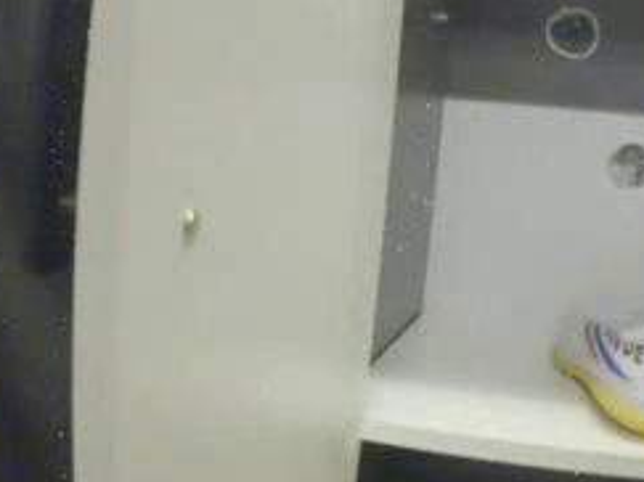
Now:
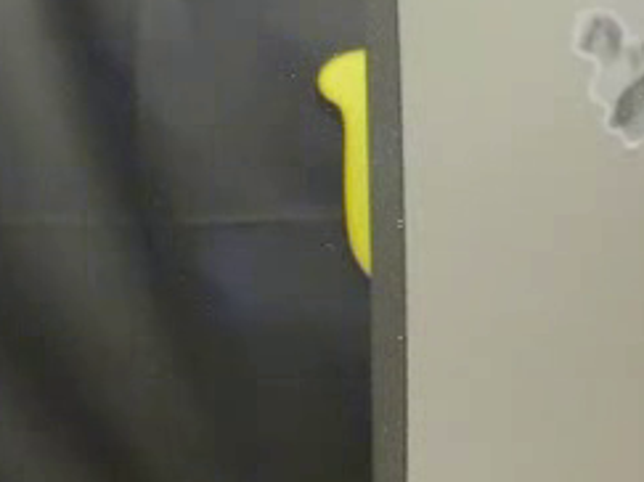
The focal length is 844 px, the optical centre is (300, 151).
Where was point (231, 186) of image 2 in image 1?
hidden
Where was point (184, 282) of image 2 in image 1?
hidden
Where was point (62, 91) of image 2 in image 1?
out of view
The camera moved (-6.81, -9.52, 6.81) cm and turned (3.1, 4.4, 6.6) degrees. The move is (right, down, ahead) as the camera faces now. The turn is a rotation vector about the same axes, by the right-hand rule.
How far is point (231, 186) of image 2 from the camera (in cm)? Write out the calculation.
In image 1: hidden, so can't triangulate
Depth by eye ≈ 98.6 cm
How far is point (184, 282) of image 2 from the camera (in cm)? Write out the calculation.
In image 1: hidden, so can't triangulate
Depth by eye ≈ 98.7 cm
